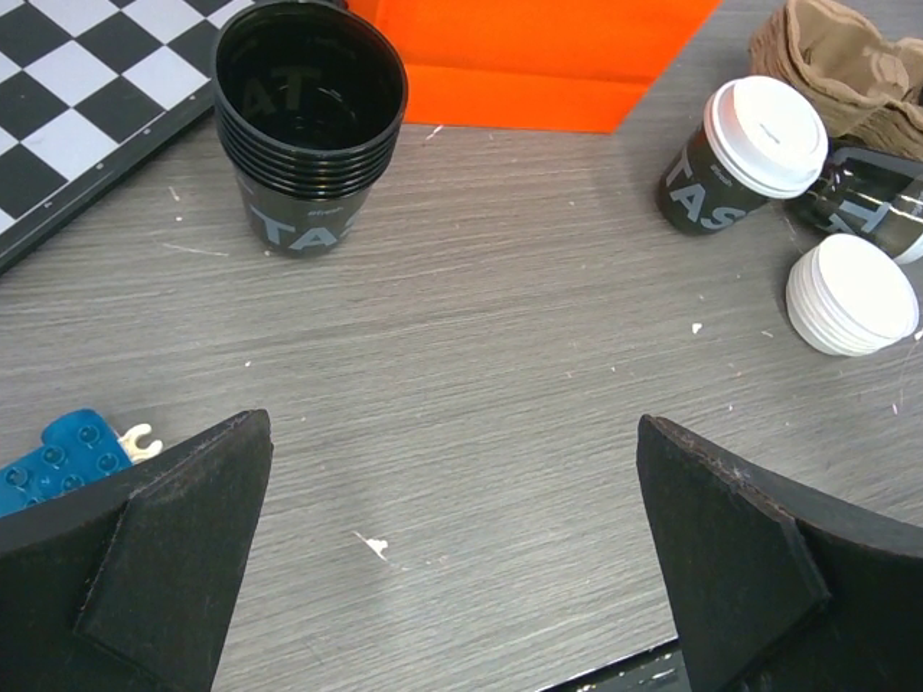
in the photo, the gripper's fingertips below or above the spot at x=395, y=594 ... Above.
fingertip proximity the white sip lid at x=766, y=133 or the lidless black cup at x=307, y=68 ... The lidless black cup.
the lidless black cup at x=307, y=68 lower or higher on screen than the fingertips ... Higher.
